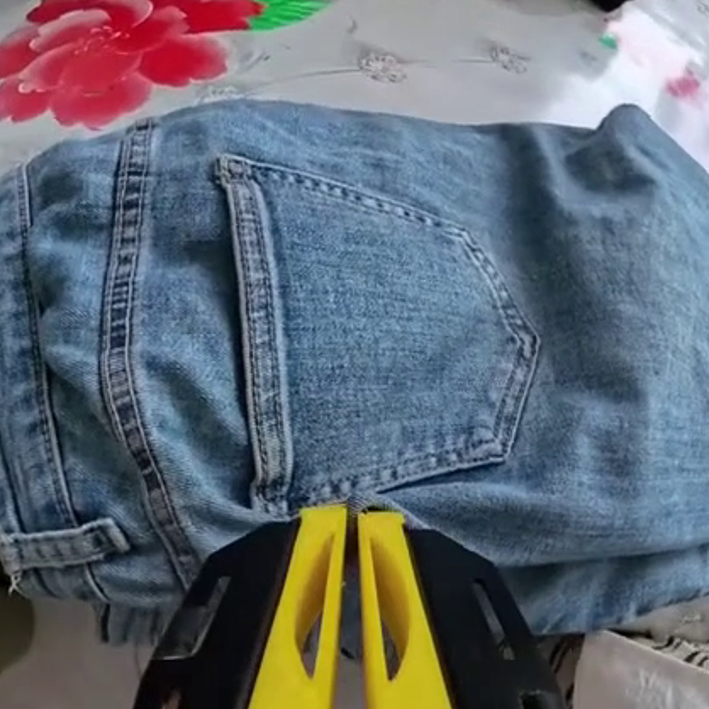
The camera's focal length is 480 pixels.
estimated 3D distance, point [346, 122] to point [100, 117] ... 8 inches.
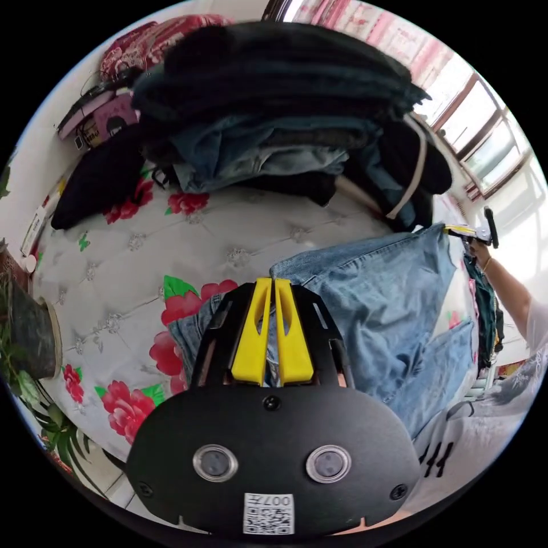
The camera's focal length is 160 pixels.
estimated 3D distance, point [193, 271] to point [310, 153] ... 13 inches.
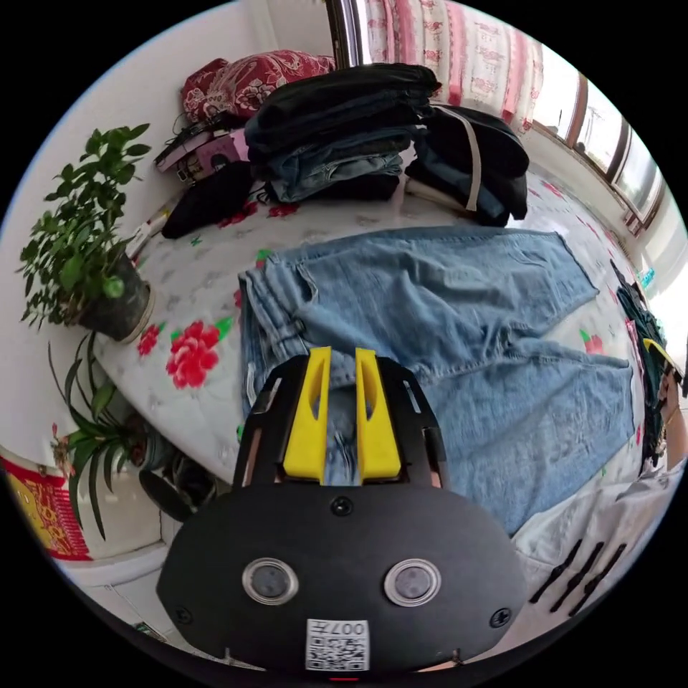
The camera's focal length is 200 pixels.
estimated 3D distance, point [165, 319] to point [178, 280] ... 5 inches.
